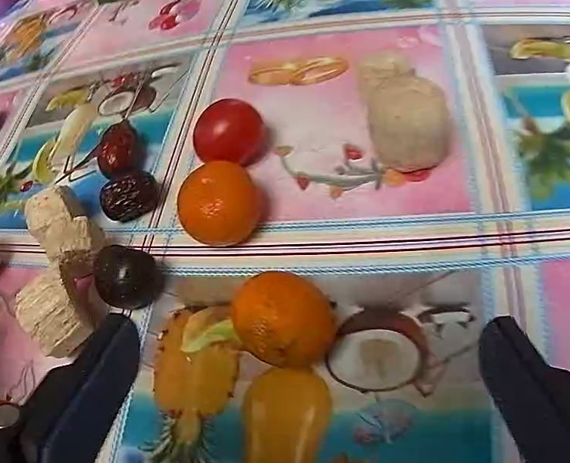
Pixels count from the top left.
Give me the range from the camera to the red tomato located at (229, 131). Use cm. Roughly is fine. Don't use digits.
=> Nineteen centimetres
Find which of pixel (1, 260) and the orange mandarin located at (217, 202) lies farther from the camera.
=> Pixel (1, 260)
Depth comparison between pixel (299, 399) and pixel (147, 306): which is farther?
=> Pixel (147, 306)
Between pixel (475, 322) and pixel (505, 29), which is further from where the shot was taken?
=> Pixel (505, 29)
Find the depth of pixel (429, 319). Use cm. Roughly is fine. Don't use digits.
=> Fifteen centimetres
